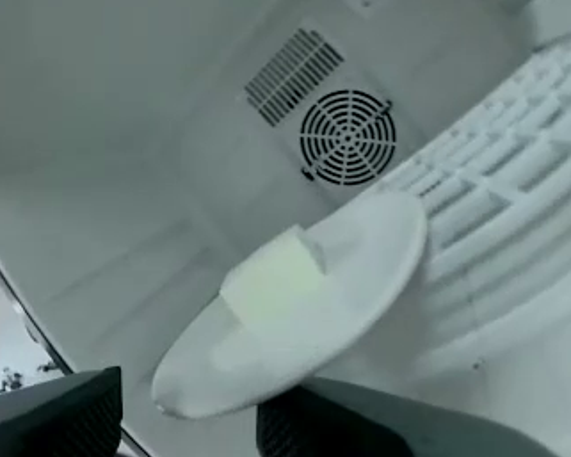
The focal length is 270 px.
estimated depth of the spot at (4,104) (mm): 97
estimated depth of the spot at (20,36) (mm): 80
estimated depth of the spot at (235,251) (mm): 283
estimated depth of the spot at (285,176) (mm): 256
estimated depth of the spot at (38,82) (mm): 109
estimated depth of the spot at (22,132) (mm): 121
